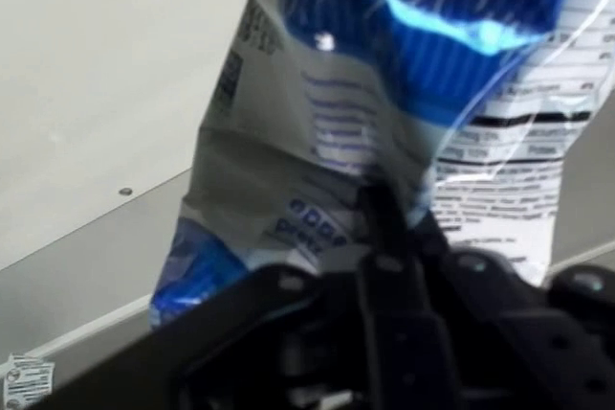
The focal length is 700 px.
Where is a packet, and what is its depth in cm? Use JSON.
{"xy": [427, 51], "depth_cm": 12.3}
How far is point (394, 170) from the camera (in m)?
0.14
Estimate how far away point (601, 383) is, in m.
0.09
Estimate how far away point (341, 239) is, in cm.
14.7
